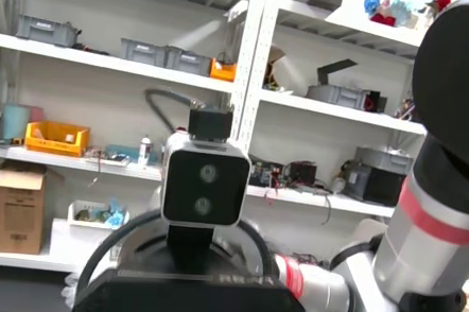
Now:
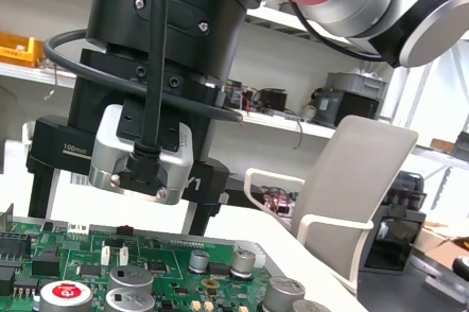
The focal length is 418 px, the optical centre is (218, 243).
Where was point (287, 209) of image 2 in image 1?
hidden
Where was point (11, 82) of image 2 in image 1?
[60, 167]
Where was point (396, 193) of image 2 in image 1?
hidden
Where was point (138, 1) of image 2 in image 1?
out of view
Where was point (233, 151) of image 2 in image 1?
[264, 222]
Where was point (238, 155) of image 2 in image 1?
[269, 226]
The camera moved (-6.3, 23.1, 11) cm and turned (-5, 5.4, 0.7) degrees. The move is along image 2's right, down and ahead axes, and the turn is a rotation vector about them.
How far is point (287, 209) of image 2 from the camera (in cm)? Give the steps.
Same point in image 1: hidden, so can't triangulate
Depth by eye ~ 298.7 cm
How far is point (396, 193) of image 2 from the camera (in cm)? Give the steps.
Same point in image 1: hidden, so can't triangulate
Depth by eye ~ 270.8 cm
